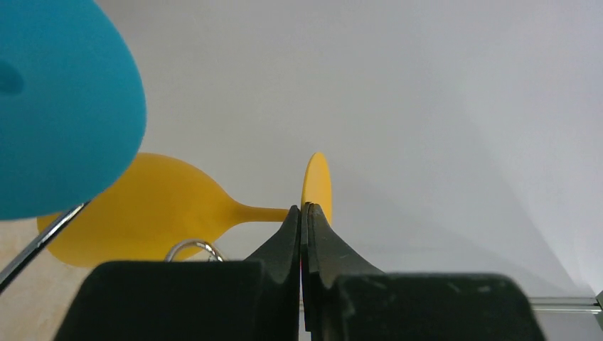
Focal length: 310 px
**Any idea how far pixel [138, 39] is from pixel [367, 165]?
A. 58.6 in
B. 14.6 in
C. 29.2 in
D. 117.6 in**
B

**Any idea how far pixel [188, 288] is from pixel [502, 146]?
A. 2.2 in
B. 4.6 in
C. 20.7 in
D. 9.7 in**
C

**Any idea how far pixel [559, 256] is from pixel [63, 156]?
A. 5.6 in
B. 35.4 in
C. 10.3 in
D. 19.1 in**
B

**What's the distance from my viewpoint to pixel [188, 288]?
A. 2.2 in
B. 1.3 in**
B

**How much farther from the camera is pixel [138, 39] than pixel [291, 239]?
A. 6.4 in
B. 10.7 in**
B

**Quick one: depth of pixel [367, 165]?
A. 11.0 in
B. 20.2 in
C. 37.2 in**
B

